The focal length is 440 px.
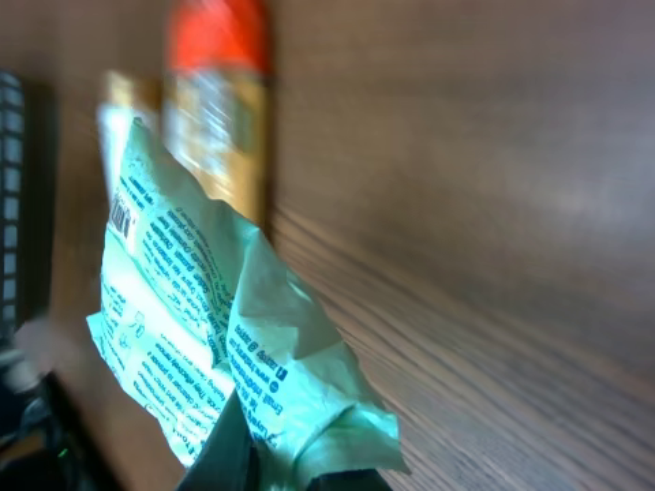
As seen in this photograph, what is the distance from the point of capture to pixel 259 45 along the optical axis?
28.9 cm

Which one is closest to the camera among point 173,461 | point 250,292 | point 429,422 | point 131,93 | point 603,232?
point 250,292

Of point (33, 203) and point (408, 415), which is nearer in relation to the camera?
point (408, 415)

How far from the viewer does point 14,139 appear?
491 mm

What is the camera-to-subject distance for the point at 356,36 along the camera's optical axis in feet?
0.866

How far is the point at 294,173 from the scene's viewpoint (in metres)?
0.297

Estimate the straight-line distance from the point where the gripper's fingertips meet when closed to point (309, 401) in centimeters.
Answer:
2.9

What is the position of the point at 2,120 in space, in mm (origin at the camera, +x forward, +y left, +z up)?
(474, 378, 145)

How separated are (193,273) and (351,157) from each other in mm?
196

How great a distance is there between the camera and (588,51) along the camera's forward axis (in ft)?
0.642

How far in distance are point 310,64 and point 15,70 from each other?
2.077 ft

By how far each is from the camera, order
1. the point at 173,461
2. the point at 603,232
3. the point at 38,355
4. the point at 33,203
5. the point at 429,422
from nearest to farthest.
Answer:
the point at 603,232 → the point at 429,422 → the point at 173,461 → the point at 33,203 → the point at 38,355

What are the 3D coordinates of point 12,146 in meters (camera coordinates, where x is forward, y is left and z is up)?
(0.492, 0.378, 0.119)

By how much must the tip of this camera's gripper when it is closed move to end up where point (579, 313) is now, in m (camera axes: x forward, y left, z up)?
(0.106, -0.117, 0.006)

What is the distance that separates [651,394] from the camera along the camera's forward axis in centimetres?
18.6

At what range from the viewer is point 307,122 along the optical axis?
28.9 cm

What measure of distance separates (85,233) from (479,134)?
0.456m

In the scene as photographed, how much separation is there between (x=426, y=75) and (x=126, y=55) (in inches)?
13.40

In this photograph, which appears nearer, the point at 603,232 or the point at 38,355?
the point at 603,232

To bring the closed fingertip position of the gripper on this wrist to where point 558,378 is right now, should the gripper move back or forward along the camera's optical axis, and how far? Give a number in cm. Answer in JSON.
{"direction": "forward", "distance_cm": 11.1}

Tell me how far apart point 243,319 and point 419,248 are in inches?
7.09

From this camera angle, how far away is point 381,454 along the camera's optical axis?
0.066 metres

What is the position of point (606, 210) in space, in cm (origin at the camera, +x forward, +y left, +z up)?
(19.4, -11.4, 1.4)

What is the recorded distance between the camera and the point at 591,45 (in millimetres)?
195

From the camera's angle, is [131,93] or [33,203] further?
[33,203]

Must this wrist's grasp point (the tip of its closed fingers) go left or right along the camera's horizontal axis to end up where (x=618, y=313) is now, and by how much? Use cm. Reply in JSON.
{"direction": "right", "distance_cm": 12.8}

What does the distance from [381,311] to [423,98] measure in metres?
0.119
